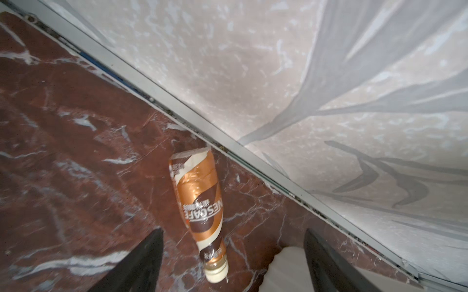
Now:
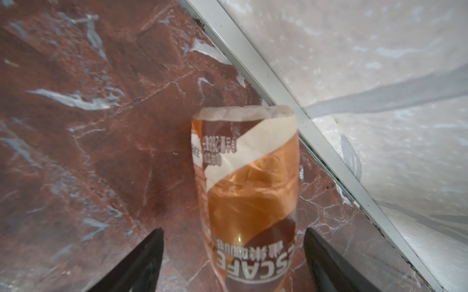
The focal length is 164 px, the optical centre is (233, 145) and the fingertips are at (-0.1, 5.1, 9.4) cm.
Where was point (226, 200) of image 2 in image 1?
[183, 186]
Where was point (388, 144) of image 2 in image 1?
[281, 153]
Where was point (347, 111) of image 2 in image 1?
[255, 140]
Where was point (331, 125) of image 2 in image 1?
[254, 148]
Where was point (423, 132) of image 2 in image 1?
[286, 145]
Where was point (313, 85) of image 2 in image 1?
[235, 130]
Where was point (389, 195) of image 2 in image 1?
[308, 184]
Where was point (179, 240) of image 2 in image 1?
[170, 220]
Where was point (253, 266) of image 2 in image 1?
[198, 211]
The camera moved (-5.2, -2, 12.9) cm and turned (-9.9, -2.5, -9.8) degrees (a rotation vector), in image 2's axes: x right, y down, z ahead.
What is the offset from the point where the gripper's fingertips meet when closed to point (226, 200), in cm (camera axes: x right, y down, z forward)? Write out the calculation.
Same point in image 1: (183, 186)
Lens distortion: small
With the camera's turn undone = (183, 186) rotated by (9.9, 2.5, 9.8) degrees = (188, 149)
Parallax in y = 149 - 200 = -51 px
Pixels from centre = 149 - 145 = 4 px
Depth = (focal length * move down - pixels from centre * move ahead) / parallax = (164 * (-2) - 4 * 12.9) / (-51) = (-328 - 51.6) / (-51) = -379.6 / (-51) = 7.4 cm
Right of the camera = (x - centre x) * depth / focal length = (226 - 233) * 7.4 / 164 = -0.3 cm
Down from the camera = (y - centre y) * depth / focal length = (200 - 145) * 7.4 / 164 = 2.5 cm
From the fingertips = (right, down, depth) - fingertips = (-0.3, 2.5, 7.4) - (-0.1, 5.1, 9.4) = (-0.2, -2.6, -2.0) cm
Between the fingers? no
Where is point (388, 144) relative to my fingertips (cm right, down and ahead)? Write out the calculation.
Same point in image 1: (281, 153)
Lens distortion: small
With the camera's turn undone = (281, 153) rotated by (9.9, 2.5, 9.8) degrees = (289, 133)
Parallax in x = 289 - 388 = -99 px
Pixels from centre = 289 - 233 = 56 px
Depth = (focal length * move right - pixels from centre * move ahead) / parallax = (164 * (-5.2) - 56 * 12.9) / (-99) = (-852.8 - 722.4) / (-99) = -1575.2 / (-99) = 15.9 cm
Right of the camera = (x - centre x) * depth / focal length = (388 - 233) * 15.9 / 164 = 15.0 cm
Down from the camera = (y - centre y) * depth / focal length = (144 - 145) * 15.9 / 164 = -0.1 cm
From the fingertips = (right, down, depth) - fingertips = (15.0, -0.1, 15.9) - (-0.1, 5.1, 9.4) = (15.1, -5.2, 6.5) cm
Between the fingers? no
